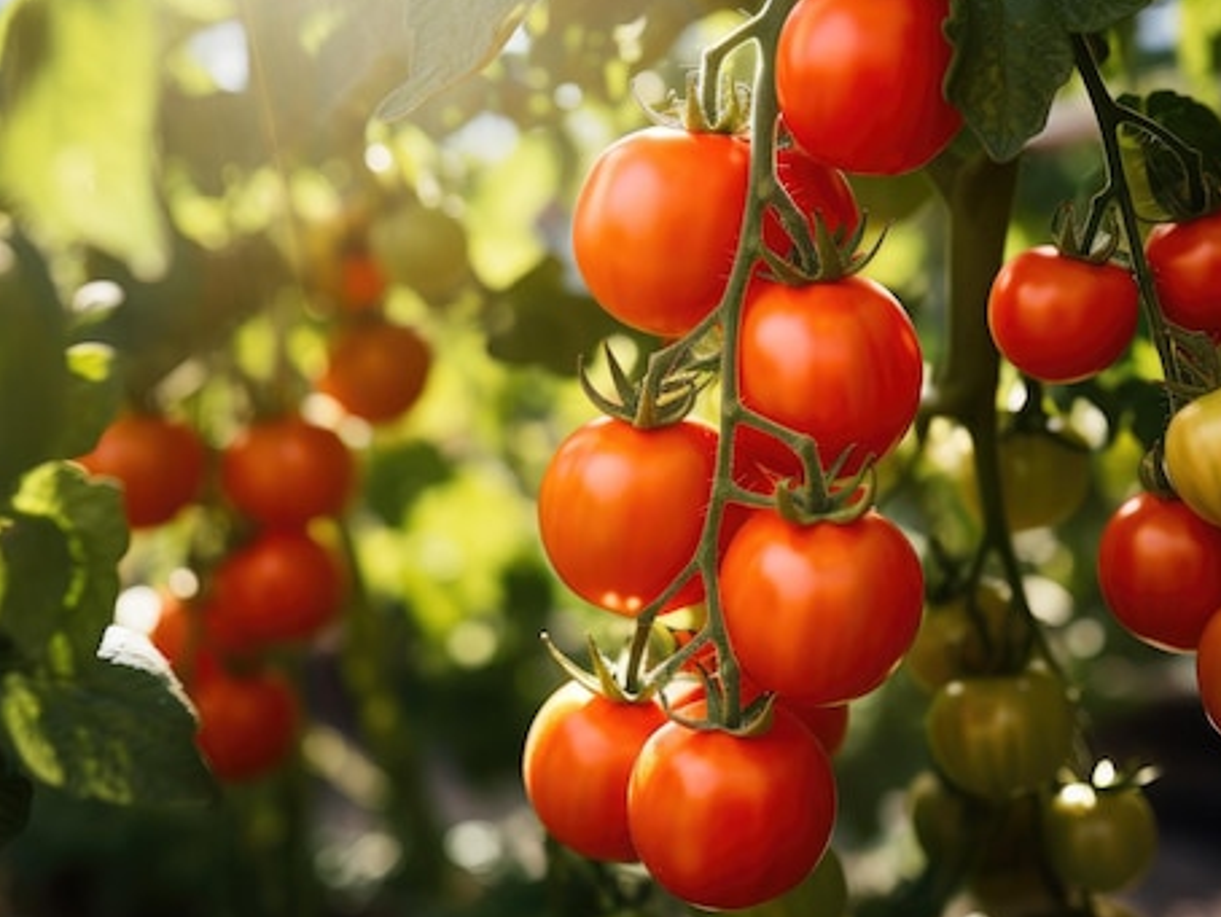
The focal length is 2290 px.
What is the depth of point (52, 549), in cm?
49.2
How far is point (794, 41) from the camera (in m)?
0.500
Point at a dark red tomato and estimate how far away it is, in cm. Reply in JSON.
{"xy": [662, 227], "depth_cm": 50.8}
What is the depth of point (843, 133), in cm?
49.6
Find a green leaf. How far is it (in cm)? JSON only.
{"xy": [1023, 17], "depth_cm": 48.2}
